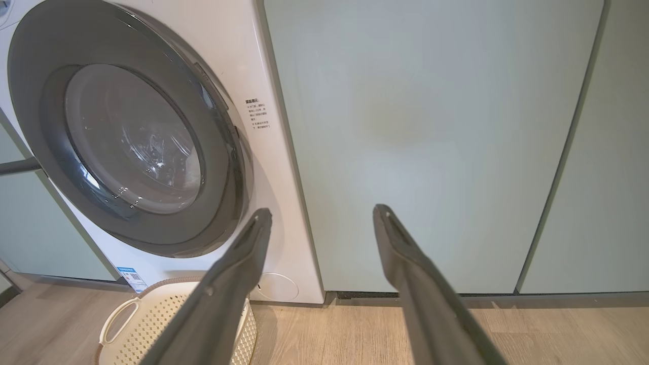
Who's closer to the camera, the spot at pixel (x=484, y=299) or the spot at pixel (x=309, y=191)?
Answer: spot at pixel (x=309, y=191)
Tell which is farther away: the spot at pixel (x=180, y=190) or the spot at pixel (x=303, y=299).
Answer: spot at pixel (x=303, y=299)
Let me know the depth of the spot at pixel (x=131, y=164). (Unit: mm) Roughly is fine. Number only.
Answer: 543
